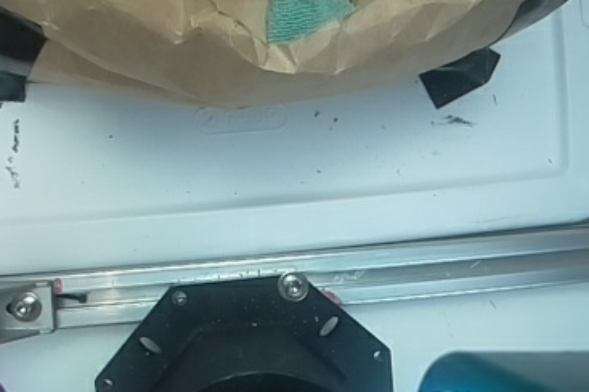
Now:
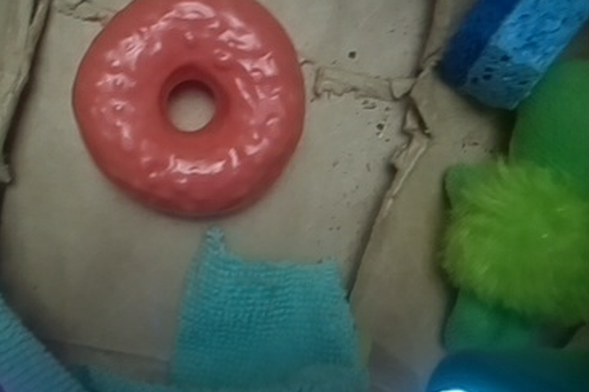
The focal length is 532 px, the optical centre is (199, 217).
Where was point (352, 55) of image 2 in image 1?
out of view
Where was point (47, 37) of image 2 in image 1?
out of view
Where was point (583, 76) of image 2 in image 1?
out of view
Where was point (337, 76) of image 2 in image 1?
out of view
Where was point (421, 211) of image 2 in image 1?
out of view
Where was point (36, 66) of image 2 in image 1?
out of view
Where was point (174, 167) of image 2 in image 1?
out of view
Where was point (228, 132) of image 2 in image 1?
out of view
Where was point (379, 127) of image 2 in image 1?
out of view
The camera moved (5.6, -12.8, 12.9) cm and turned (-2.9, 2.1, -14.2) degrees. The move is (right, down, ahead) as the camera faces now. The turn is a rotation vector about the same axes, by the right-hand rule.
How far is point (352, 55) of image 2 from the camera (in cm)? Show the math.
Same point in image 1: out of view, so can't triangulate
Depth: about 14.4 cm
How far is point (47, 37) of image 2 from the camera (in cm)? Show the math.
Same point in image 1: out of view, so can't triangulate
Depth: about 14.4 cm
